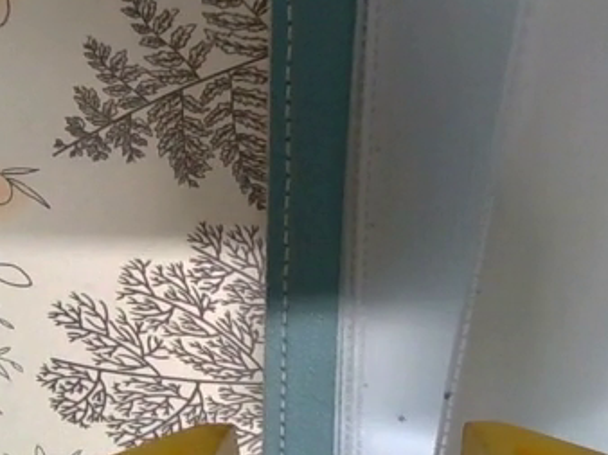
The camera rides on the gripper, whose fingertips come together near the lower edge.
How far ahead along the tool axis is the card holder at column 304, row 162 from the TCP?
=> around 3.3 cm
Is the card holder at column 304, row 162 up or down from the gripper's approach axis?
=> up
